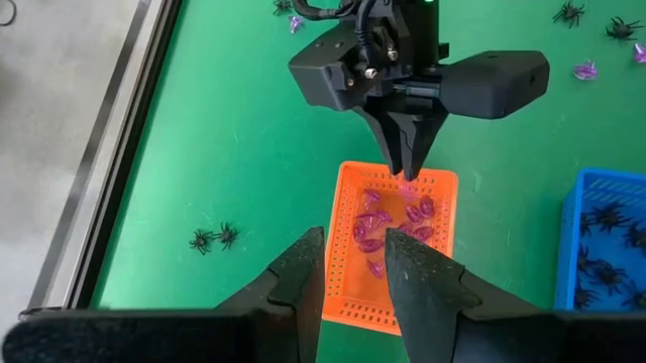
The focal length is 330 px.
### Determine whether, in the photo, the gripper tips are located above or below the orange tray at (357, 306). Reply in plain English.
The gripper tips appear above the orange tray at (357, 306) in the photo.

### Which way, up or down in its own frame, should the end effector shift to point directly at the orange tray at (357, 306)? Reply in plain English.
In the tool frame, the vertical direction toward the orange tray at (357, 306) is down.

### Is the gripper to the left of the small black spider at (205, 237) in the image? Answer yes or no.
No.

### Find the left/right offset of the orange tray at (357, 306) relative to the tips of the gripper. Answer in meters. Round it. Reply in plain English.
The sideways correction needed to align the end effector with the orange tray at (357, 306) is 0.02 m right.

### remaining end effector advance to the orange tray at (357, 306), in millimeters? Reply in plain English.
Along the tool axis, the orange tray at (357, 306) sits beyond the tool tip by 176 mm.

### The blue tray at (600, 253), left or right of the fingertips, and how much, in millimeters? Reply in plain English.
Taken left-right from the claw, the blue tray at (600, 253) is located 250 mm right.

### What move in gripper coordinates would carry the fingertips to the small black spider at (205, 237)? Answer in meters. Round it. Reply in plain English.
In the end effector's own frame, reaching the small black spider at (205, 237) takes a move of 0.16 m left, 0.14 m down and 0.26 m forward.

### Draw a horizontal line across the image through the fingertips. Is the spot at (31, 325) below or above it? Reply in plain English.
The spot at (31, 325) appears below the fingertips in the image.

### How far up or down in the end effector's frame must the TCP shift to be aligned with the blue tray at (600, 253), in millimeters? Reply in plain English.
The TCP, moving up or down in the tool frame to center on the blue tray at (600, 253), needs to go 111 mm down.

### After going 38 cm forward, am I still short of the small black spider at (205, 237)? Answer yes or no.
No.

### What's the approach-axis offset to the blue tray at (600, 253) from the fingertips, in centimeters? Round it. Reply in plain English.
The forward offset of the blue tray at (600, 253) from the gripper's fingertips along the approach axis is 17 cm.

